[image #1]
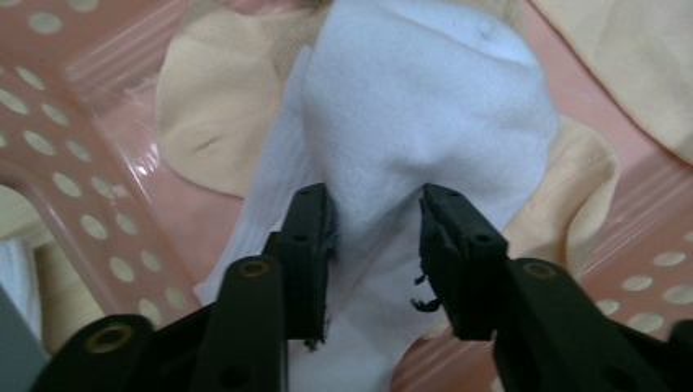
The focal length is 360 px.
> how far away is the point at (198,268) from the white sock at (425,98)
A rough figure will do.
11 cm
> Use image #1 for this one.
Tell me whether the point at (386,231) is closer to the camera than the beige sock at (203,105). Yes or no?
Yes
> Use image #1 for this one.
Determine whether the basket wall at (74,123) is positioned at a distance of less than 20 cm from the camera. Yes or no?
Yes
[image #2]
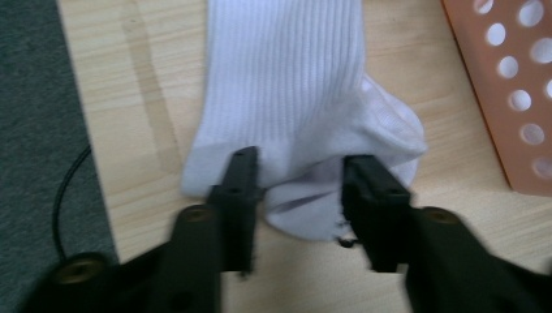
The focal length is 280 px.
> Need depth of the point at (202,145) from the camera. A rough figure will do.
13 cm
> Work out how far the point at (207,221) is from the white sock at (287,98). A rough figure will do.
8 cm
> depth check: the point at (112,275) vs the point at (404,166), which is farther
The point at (404,166)
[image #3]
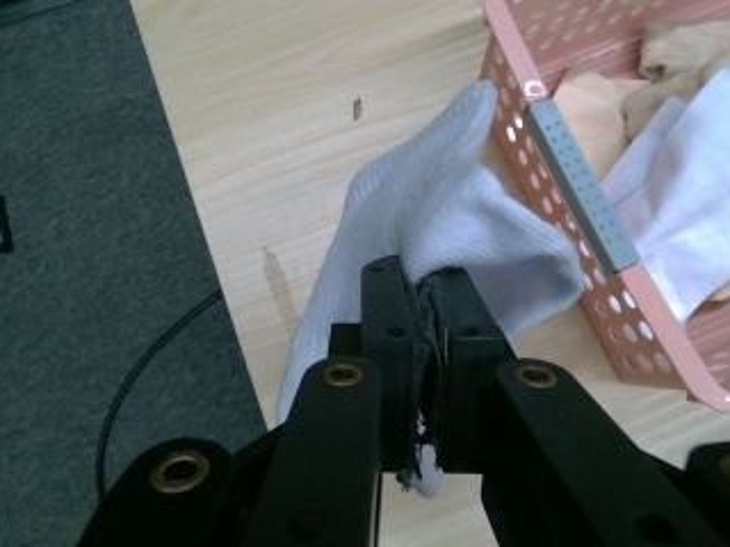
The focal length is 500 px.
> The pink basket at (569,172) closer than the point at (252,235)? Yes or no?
Yes
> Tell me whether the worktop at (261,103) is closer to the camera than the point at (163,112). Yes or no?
Yes
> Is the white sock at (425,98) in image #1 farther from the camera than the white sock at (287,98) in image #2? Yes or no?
No
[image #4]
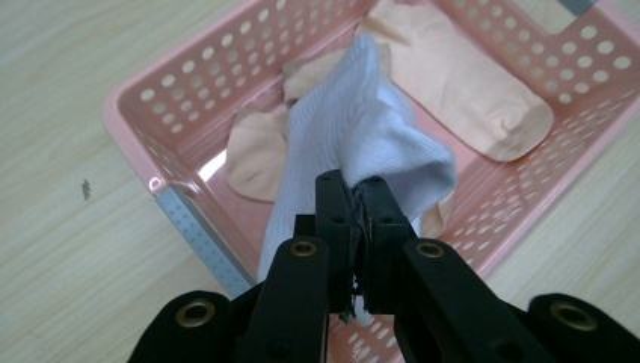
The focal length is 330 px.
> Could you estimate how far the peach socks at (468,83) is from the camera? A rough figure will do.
28 cm
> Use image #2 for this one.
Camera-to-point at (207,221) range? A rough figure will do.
7 cm
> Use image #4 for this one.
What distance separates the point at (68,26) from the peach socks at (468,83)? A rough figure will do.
35 cm
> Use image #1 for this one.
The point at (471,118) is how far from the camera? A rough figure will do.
9 cm
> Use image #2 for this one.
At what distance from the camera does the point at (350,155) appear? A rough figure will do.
10 cm
